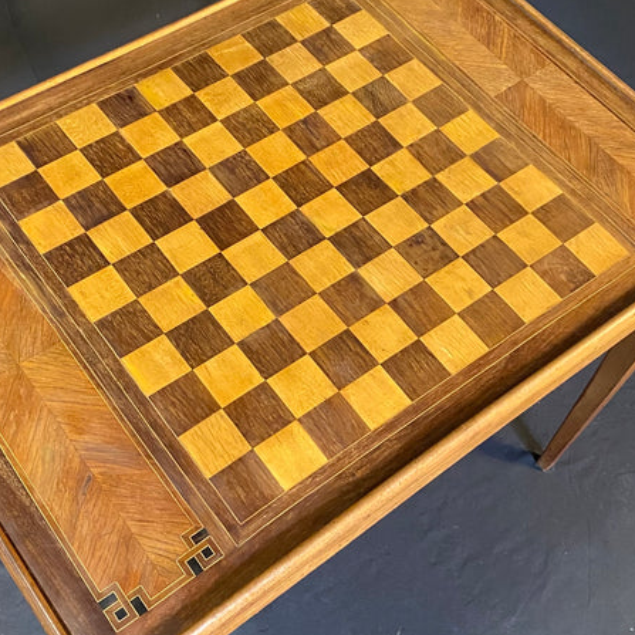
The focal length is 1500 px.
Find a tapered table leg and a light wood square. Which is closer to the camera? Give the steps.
Tapered table leg: pixel (615, 374), depth ≈ 145.0 cm
Light wood square: pixel (290, 455), depth ≈ 118.9 cm
Comparison: 118.9 < 145.0
Closer: light wood square
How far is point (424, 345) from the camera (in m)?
1.246
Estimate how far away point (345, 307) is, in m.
1.266
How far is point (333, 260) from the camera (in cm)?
129.3
